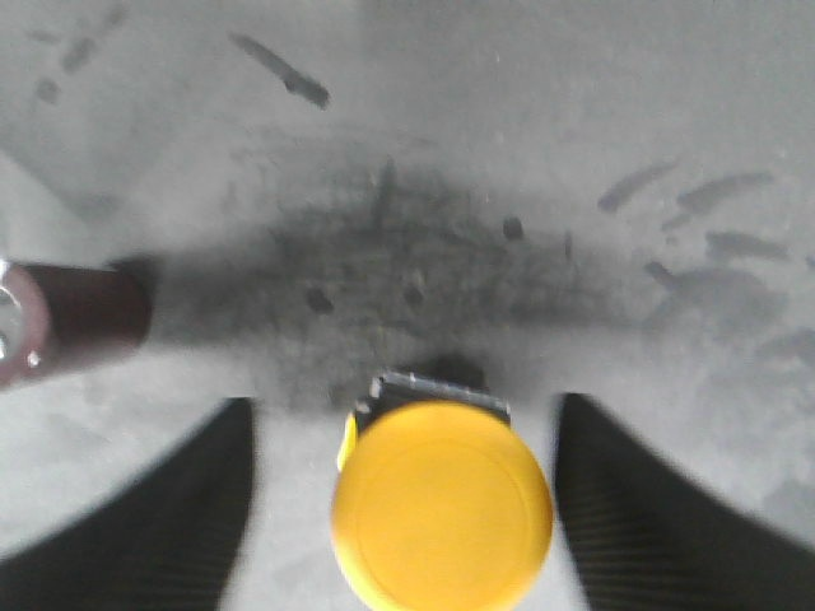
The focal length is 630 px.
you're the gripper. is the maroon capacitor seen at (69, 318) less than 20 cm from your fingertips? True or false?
True
